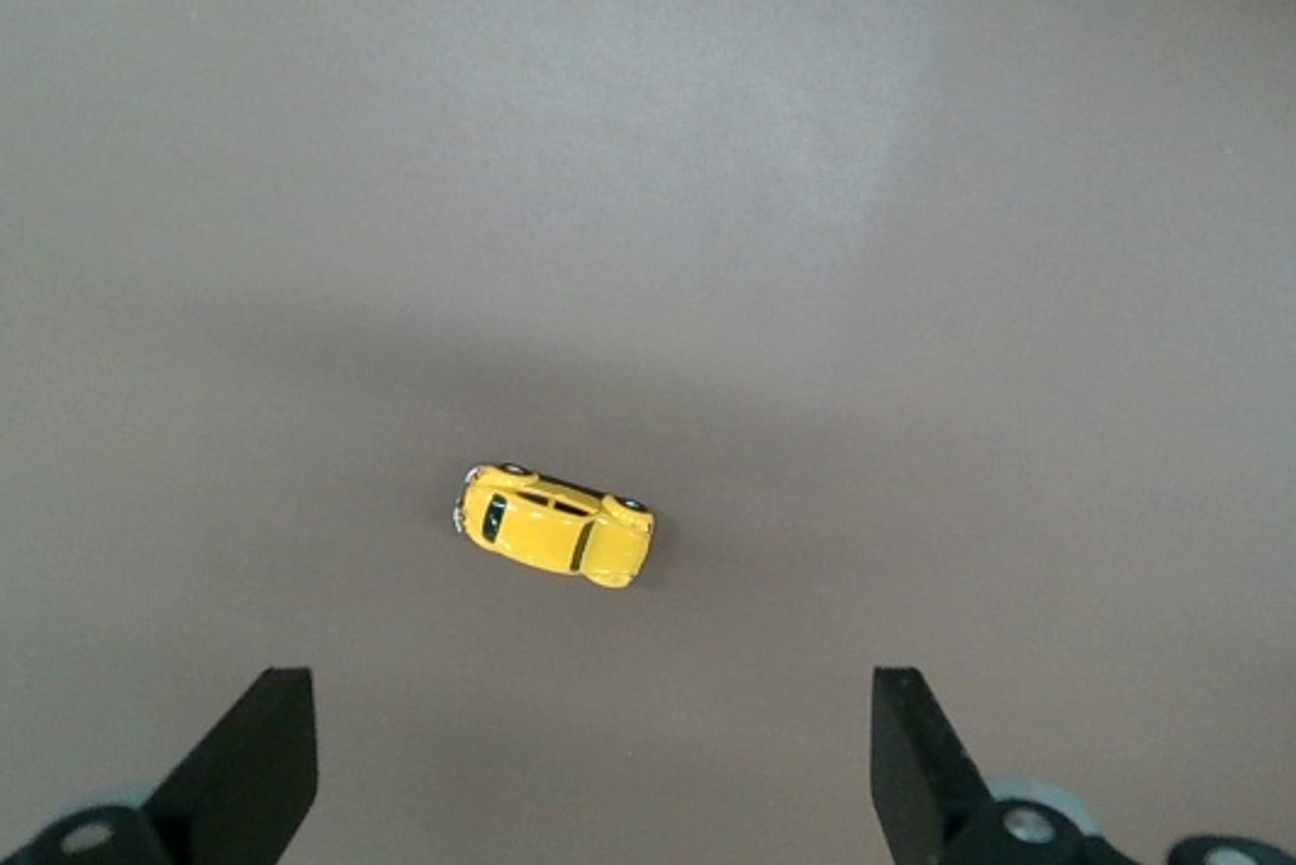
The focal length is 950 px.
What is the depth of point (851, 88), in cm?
51.6
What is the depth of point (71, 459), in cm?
53.0
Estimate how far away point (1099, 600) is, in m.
0.56
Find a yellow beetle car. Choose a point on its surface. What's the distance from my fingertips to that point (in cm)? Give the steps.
Where the fingertips would meet: pixel (596, 686), depth ≈ 16.4 cm
Yellow beetle car: pixel (563, 527), depth ≈ 50.5 cm
Forward = object depth - fingertip depth = 50.5 - 16.4 = 34.1 cm
Right of the fingertips ≈ -3.9 cm
Down from the fingertips ≈ 4.3 cm
Total distance = √(forward² + right² + down²) = √(34.1² + (-3.9)² + 4.3²) = 34.6 cm
